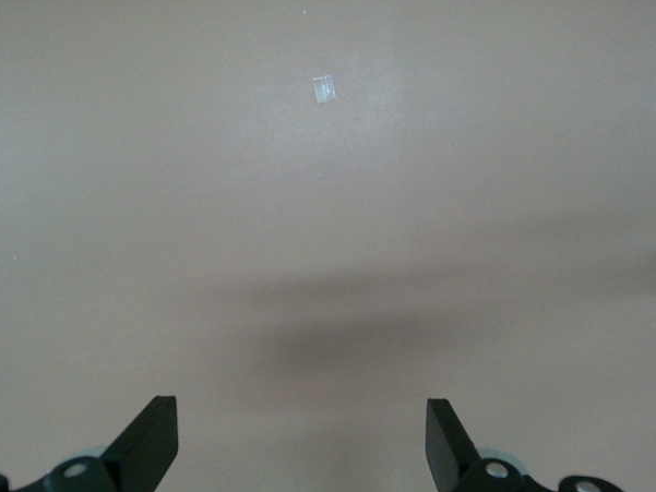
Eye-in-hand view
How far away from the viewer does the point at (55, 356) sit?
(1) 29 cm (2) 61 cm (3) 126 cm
2
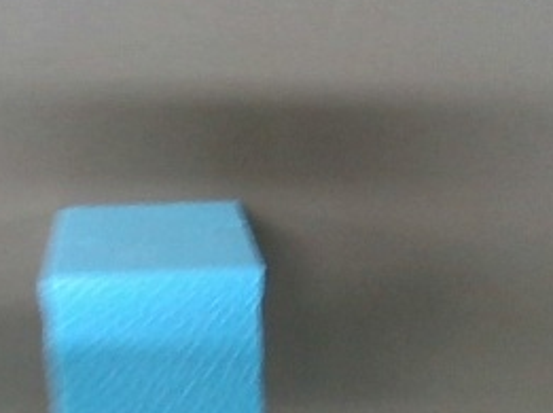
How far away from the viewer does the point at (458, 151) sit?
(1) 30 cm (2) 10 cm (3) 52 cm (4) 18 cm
1
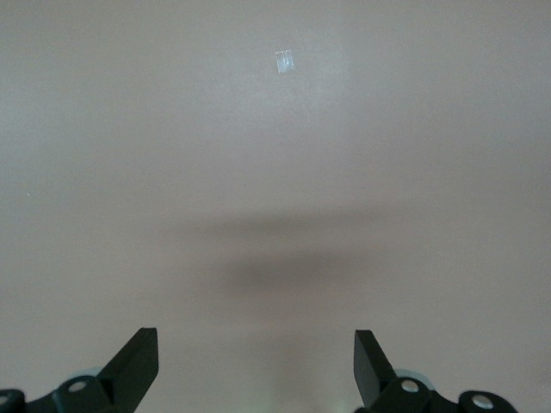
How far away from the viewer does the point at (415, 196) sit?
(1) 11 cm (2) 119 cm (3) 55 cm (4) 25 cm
3
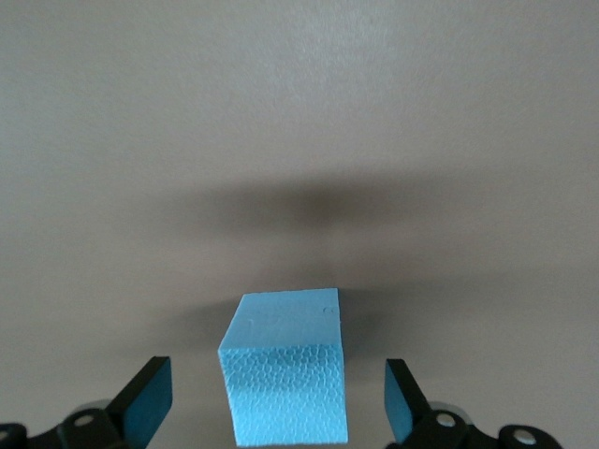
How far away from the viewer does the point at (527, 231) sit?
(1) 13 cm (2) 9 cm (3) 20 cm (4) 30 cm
3
